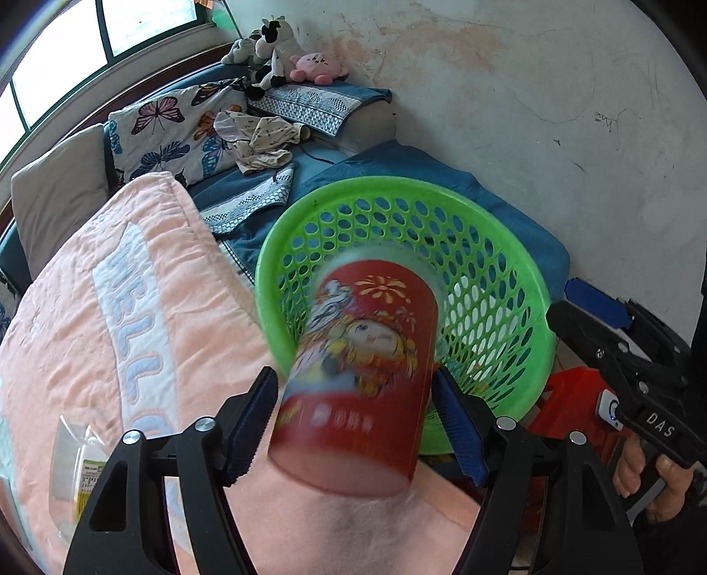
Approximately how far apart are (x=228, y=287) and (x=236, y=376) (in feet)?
0.271

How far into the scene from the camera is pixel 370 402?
83mm

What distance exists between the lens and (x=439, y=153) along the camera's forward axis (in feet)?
2.592

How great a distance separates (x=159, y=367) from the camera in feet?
0.603

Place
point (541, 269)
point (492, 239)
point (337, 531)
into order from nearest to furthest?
point (337, 531), point (492, 239), point (541, 269)

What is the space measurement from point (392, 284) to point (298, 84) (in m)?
1.067

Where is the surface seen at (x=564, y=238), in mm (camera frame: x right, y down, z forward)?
(652, -192, 635)

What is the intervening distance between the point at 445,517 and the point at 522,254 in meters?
0.255

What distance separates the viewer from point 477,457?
65 mm

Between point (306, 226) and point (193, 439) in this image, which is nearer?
point (193, 439)

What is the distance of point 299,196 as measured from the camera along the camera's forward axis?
705 millimetres

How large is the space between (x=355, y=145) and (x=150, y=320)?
2.686ft

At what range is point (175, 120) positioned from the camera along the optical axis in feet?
2.242

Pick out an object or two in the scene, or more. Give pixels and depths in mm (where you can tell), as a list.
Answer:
- red cup [363, 376]: 89 mm
- pink blanket [89, 310]
- green basket [544, 310]
- clear wrapper [75, 460]

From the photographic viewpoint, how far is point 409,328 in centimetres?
10.6

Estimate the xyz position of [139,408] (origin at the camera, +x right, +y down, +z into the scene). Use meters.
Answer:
(-0.181, 0.092, 0.165)

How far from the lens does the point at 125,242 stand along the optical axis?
25.8 cm

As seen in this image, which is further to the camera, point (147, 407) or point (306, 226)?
point (306, 226)
